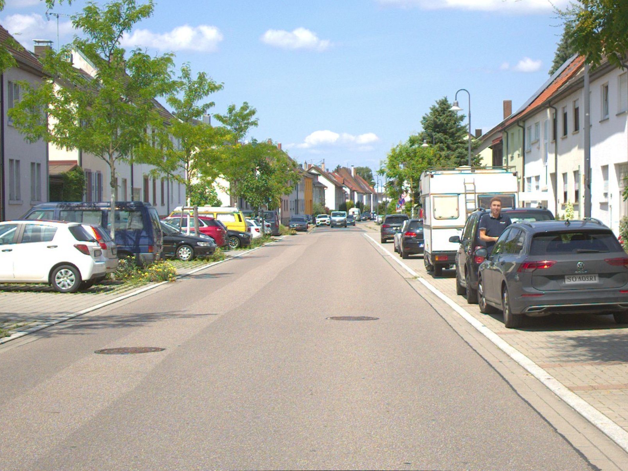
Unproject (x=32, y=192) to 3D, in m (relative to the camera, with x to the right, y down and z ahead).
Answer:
(-10.81, -1.64, 51.78)

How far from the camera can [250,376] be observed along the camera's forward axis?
1317cm

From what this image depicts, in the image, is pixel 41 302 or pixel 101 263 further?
pixel 101 263

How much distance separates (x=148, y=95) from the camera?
33.8m

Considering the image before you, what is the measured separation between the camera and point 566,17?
12.8m

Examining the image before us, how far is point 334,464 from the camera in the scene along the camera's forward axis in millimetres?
8396

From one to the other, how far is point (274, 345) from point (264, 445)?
24.8 feet

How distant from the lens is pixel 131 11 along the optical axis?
33231 mm

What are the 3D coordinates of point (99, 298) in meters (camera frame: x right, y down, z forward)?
(-4.33, 1.27, 27.22)

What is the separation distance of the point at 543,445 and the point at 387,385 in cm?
354

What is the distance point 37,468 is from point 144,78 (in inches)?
1005

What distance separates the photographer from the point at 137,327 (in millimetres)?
19711

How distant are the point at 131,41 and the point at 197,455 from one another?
84.6ft

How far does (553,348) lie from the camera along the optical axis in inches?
645

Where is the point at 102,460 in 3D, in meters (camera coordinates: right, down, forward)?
(-1.36, 1.43, 8.65)

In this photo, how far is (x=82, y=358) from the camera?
15130 mm

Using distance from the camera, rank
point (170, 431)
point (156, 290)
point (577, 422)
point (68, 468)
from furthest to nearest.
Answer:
point (156, 290), point (577, 422), point (170, 431), point (68, 468)

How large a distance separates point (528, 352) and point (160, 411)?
6425 millimetres

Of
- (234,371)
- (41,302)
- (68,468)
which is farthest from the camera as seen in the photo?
(41,302)

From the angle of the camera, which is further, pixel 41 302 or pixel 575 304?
pixel 41 302

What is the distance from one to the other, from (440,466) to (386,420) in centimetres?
216

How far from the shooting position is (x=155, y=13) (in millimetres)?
33294

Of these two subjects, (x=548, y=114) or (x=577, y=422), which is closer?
(x=577, y=422)
